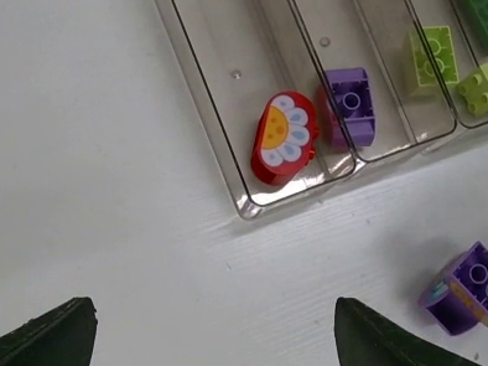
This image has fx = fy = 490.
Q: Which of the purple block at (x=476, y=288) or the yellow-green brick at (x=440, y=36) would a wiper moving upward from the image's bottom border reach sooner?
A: The purple block.
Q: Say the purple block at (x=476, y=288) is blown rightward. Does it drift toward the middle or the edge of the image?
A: The edge.
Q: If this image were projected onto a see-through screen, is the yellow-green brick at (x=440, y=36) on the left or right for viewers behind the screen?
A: Left.
